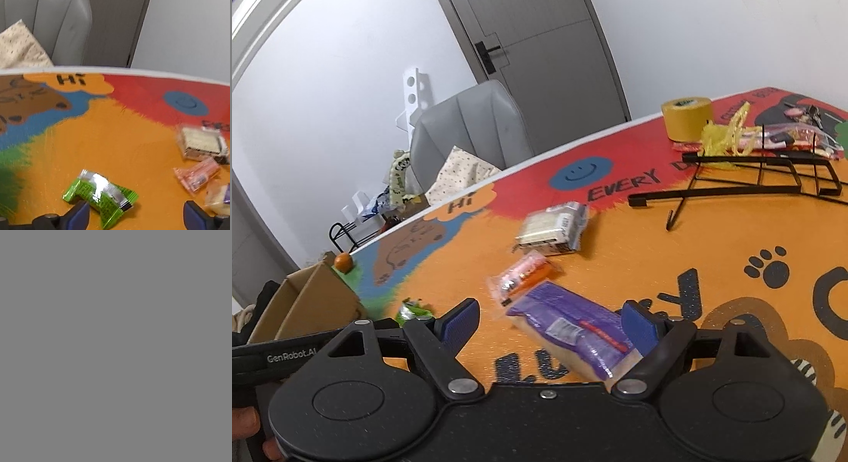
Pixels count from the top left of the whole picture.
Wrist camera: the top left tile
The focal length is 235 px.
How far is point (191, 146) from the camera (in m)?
0.30
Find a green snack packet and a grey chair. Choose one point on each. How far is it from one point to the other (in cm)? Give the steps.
Green snack packet: at (102, 196), depth ≈ 20.2 cm
Grey chair: at (36, 21), depth ≈ 78.8 cm
Offset across the image ≈ 67.8 cm
Depth offset = 78.8 - 20.2 = 58.6 cm
Total distance = √(offset across the image² + depth offset²) = √(67.8² + 58.6²) = 89.6 cm
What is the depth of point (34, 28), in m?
0.80
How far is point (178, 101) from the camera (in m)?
0.44
